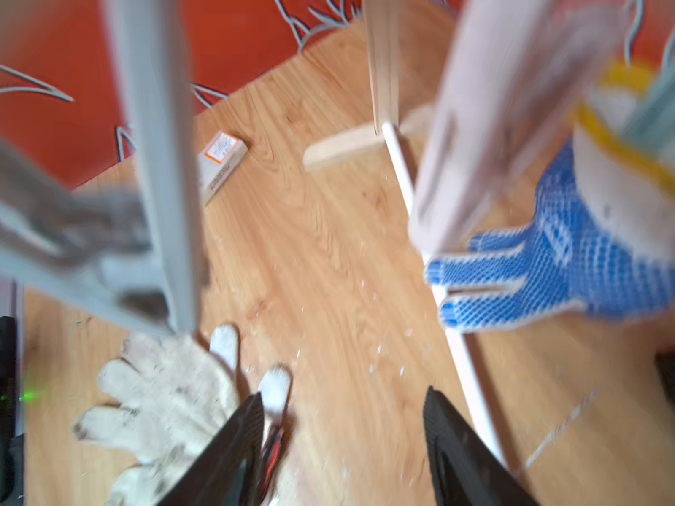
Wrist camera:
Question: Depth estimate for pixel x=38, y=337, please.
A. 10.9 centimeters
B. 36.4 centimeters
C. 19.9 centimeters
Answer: B. 36.4 centimeters

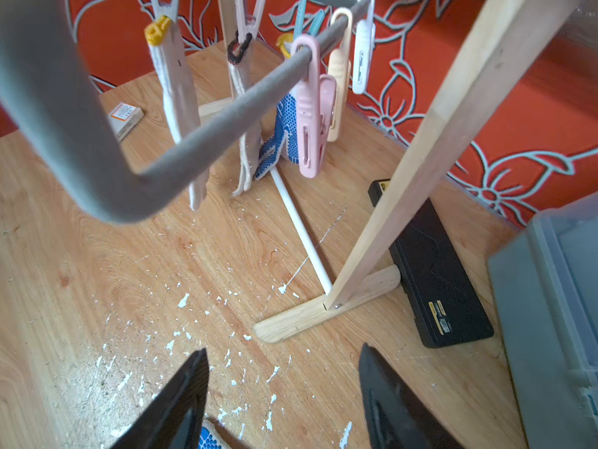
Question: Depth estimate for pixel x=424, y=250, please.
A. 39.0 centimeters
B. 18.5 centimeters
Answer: A. 39.0 centimeters

